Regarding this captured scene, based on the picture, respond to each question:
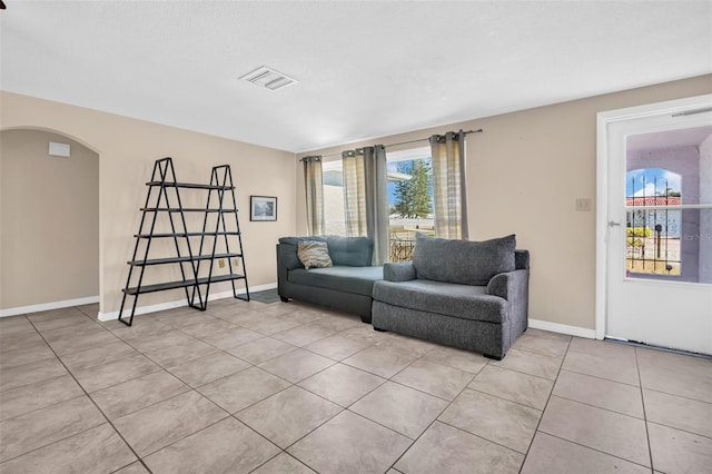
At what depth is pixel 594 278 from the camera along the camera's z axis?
3242 millimetres

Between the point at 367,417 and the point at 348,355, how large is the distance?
0.90 m

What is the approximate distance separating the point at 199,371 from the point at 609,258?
3.70 m

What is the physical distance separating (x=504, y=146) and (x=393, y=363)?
8.53 ft

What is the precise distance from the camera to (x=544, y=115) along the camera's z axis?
3.48 metres

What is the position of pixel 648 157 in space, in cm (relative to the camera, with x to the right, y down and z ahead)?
(263, -72, 308)

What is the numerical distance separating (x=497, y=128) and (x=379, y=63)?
5.87ft

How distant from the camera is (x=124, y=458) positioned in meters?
1.59

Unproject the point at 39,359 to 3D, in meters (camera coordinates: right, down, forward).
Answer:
(-2.52, 0.98, 2.72)

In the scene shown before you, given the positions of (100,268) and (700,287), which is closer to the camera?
(700,287)

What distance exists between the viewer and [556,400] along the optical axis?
2.10 m

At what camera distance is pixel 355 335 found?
3.32 m

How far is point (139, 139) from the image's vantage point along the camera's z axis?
4.03m

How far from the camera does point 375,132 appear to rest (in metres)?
4.62

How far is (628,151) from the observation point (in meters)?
3.16

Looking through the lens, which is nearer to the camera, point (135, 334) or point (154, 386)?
point (154, 386)

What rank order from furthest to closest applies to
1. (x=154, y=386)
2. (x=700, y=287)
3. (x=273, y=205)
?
(x=273, y=205)
(x=700, y=287)
(x=154, y=386)

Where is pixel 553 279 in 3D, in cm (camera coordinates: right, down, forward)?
(199, 43, 346)

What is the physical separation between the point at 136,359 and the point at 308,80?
106 inches

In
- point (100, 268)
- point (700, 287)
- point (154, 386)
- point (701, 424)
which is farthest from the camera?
point (100, 268)

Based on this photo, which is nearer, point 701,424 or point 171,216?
point 701,424

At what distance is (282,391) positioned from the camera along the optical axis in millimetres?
2223

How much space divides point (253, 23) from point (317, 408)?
7.72 feet
